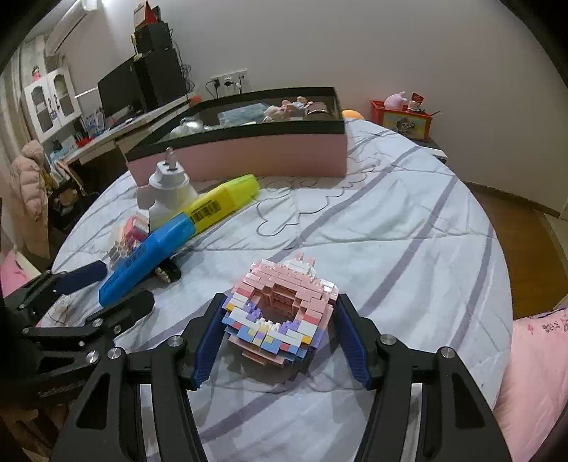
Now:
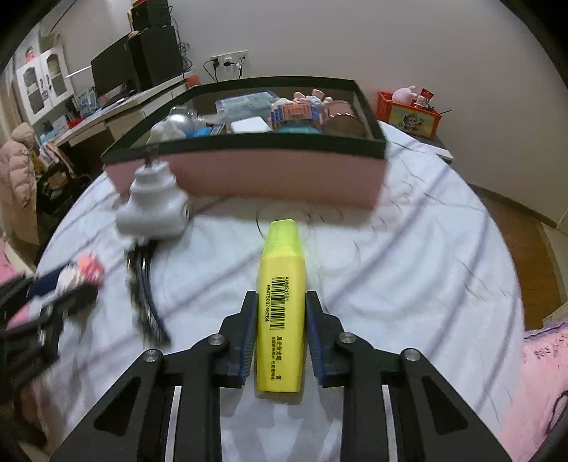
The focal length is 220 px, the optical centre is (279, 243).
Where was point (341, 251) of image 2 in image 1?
[315, 202]
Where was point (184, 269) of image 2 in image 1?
hidden
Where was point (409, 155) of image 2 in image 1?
[379, 140]
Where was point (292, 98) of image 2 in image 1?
[280, 105]
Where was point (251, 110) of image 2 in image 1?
[248, 118]
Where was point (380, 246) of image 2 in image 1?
[347, 197]
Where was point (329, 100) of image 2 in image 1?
[310, 103]
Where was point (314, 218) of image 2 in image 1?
[295, 184]
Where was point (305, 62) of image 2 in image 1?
[300, 77]
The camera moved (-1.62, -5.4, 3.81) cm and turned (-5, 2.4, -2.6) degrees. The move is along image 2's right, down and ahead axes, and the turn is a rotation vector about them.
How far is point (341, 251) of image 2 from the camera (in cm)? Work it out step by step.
In image 1: (315, 202)
Lens distortion: small
Without the rotation = (315, 202) rotated by (5, -2.4, 2.6) degrees = (309, 184)
Parallax in y = 184 - 251 = -67 px
Pixels from centre = 184 - 243 = -59 px
Depth = (focal length * move down - pixels from centre * move ahead) / parallax = (220 * (-5.4) - (-59) * 3.81) / (-67) = (-1188 - (-224.79)) / (-67) = -963.21 / (-67) = 14.4 cm
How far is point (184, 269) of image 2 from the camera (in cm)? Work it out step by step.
In image 1: hidden, so can't triangulate
Estimated depth ~ 14.0 cm
